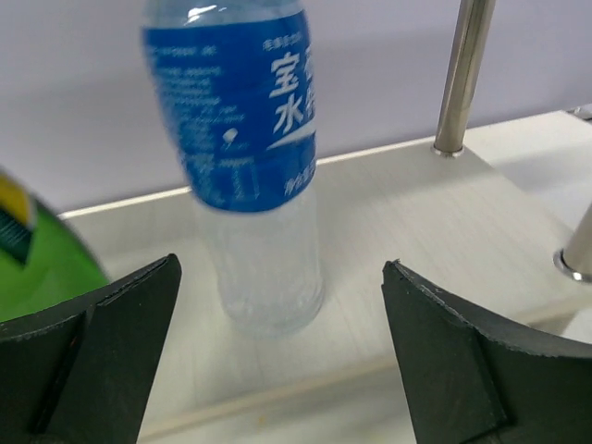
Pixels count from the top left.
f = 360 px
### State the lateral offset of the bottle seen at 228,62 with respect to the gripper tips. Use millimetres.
left by 15 mm

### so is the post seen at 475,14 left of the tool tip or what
no

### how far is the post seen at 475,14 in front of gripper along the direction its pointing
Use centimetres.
20.8 cm

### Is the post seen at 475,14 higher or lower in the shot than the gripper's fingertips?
higher

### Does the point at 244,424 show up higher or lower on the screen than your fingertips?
lower

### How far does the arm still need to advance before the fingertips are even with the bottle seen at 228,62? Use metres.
0.030 m

